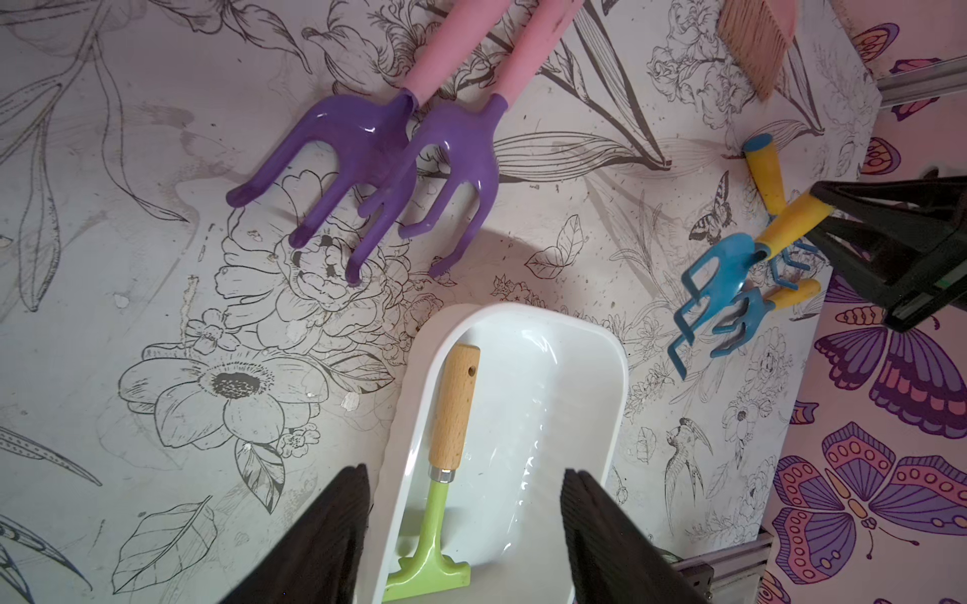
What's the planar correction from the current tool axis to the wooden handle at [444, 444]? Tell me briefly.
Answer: The gripper should go 0.015 meters left and 0.099 meters down.
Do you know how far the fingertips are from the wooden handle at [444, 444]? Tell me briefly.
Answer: It's 0.141 meters.
